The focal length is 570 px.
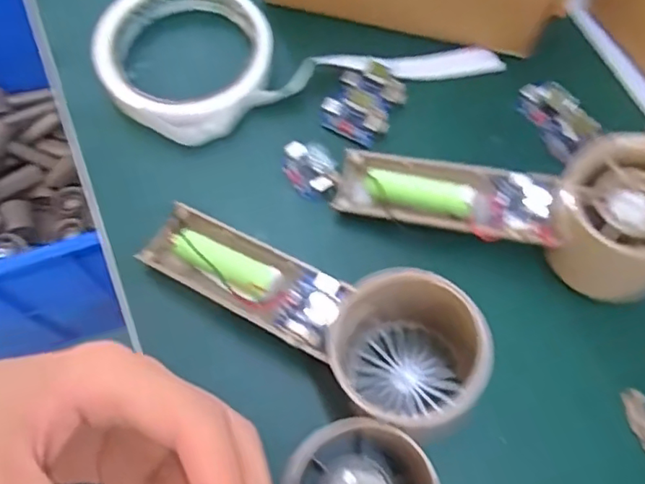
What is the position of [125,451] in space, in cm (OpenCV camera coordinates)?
(-7.0, 7.4, 20.3)

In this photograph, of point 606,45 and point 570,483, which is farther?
point 606,45

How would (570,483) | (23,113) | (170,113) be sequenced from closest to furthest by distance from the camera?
(570,483) < (170,113) < (23,113)

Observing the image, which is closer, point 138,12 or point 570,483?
point 570,483

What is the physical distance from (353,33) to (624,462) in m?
0.26

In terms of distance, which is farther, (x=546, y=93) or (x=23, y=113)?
(x=23, y=113)

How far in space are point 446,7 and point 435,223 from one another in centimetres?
13.2

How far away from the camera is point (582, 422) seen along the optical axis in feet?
0.84

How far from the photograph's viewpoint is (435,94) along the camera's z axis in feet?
1.07

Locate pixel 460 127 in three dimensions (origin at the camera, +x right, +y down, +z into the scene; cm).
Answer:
(7.7, -6.4, 32.0)

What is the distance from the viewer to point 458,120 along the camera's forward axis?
1.052 ft

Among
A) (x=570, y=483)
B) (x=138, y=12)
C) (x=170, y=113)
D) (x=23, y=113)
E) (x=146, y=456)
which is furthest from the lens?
(x=23, y=113)

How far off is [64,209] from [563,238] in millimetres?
918

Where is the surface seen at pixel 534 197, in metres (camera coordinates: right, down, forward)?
(0.096, -0.020, 0.259)

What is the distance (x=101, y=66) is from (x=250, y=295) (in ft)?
0.49

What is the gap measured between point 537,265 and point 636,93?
0.410 feet

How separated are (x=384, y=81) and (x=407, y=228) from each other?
90 mm

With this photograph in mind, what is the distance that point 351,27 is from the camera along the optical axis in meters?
0.34

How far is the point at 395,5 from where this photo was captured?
0.32 meters

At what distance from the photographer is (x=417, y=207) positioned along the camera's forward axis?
27.6cm

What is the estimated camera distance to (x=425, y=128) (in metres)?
0.32

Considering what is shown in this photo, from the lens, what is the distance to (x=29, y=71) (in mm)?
971

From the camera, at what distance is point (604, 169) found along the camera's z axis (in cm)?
25.1
